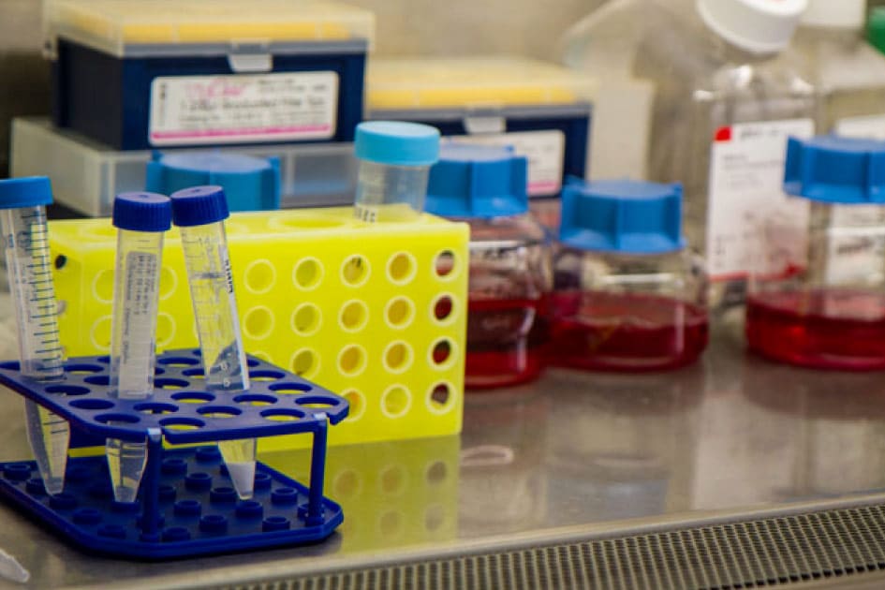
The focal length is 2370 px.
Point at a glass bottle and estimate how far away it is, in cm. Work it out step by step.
Pixel: (495, 262)
Opposite edges: (478, 145), (516, 383)
Span in the image = √((516 - 478)² + (383 - 145)²) = 241 px
True span ≈ 10.9 cm
Depth = focal length · true span / span in the image = 2370 · 10.9 / 241 = 107.2 cm
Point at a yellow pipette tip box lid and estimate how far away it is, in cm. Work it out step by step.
Pixel: (472, 82)
Opposite edges: (366, 82), (594, 82)
Span in the image = 594 - 366 = 228 px
True span ≈ 10.9 cm
Depth = focal length · true span / span in the image = 2370 · 10.9 / 228 = 113.3 cm
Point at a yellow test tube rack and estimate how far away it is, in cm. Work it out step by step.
Pixel: (309, 309)
Opposite edges: (52, 258), (461, 336)
Span in the image = √((461 - 52)² + (336 - 258)²) = 416 px
True span ≈ 17.0 cm
Depth = focal length · true span / span in the image = 2370 · 17.0 / 416 = 96.9 cm
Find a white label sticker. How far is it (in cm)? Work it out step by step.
Pixel: (243, 108)
Opposite edges: (151, 112), (337, 101)
Span in the image = √((337 - 151)² + (112 - 101)²) = 186 px
True span ≈ 8.3 cm
Depth = focal length · true span / span in the image = 2370 · 8.3 / 186 = 105.8 cm
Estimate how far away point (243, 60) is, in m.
1.04
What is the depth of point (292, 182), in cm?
106.6
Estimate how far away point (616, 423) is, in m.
1.04
